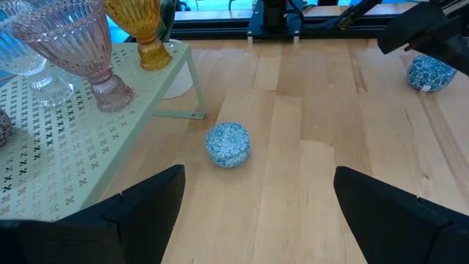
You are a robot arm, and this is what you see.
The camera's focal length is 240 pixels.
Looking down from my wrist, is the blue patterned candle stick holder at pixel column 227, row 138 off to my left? yep
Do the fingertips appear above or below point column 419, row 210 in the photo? above
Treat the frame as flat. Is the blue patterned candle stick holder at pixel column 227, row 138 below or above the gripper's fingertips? above
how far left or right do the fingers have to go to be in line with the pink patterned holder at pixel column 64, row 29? left by 13.6 cm
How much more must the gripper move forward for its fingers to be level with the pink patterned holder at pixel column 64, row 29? 8.9 cm
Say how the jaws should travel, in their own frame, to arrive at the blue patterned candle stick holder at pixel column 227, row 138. left by 2.3 cm; down by 6.1 cm; forward by 20.6 cm
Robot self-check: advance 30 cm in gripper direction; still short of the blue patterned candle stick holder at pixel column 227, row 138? nope
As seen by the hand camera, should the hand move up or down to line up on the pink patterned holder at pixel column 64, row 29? up
